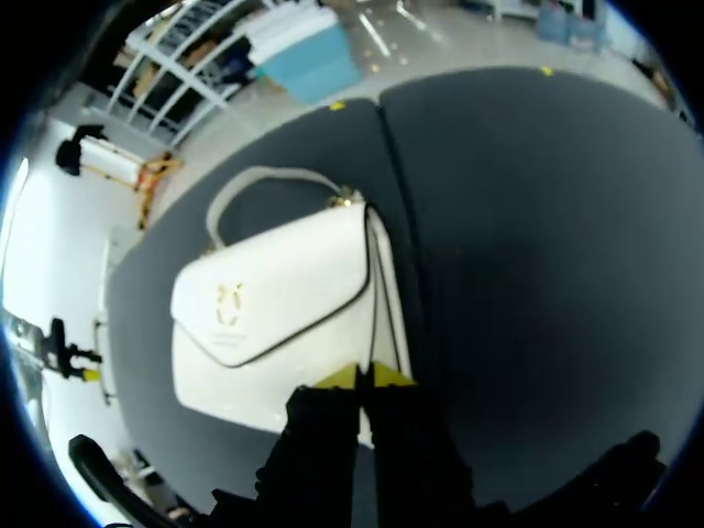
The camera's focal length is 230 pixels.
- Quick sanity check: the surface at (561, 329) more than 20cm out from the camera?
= no
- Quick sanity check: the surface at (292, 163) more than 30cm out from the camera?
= no
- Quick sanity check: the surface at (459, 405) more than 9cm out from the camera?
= yes
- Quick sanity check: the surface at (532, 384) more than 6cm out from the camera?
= yes
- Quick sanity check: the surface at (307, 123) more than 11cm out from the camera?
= yes
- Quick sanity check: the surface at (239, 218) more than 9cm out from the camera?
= yes
